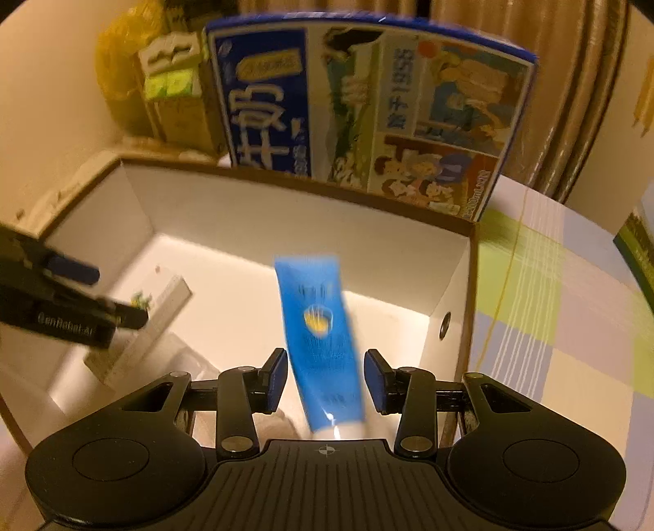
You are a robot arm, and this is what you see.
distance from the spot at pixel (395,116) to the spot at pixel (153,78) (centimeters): 106.4
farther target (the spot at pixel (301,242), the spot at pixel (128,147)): spot at pixel (128,147)
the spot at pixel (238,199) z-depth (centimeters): 23.9
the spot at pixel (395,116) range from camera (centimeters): 23.0
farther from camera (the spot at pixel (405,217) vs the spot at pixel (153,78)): spot at pixel (153,78)
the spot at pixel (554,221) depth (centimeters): 35.9
